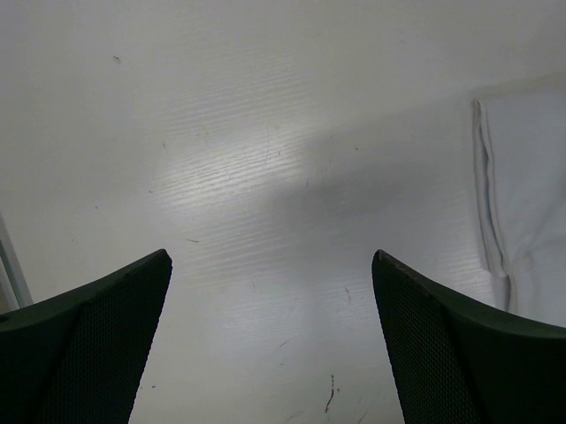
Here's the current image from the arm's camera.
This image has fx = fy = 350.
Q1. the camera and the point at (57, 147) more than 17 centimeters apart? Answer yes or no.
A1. yes

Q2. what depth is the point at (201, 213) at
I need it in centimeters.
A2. 31 centimeters

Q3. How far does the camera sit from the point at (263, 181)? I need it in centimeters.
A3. 30 centimeters

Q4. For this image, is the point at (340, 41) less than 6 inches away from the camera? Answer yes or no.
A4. no

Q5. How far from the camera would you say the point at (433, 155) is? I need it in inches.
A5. 11 inches

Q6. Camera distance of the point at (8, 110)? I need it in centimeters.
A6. 31 centimeters

